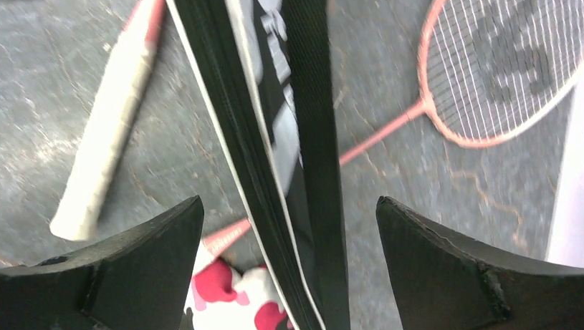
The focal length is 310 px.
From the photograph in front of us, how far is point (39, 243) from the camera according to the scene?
0.26m

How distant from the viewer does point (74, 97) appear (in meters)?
0.23

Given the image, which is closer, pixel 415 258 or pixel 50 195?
pixel 415 258

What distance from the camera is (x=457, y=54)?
0.30m

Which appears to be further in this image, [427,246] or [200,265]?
[200,265]

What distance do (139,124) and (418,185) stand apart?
289mm

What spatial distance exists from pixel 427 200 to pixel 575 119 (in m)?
0.22

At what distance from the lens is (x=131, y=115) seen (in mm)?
231

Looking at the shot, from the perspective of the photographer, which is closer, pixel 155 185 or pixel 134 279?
pixel 134 279

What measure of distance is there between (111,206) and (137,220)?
2.4cm

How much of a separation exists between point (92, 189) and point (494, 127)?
1.308 feet

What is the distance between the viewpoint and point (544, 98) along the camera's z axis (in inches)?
13.85

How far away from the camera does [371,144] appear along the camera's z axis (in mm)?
312

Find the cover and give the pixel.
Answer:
(277, 138)

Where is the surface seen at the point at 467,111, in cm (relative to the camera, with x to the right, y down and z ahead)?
(18.6, -5.7, 32.7)

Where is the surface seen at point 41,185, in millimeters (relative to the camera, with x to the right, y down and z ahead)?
(-199, 16, 245)

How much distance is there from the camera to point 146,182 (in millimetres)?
266

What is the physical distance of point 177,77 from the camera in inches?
9.77
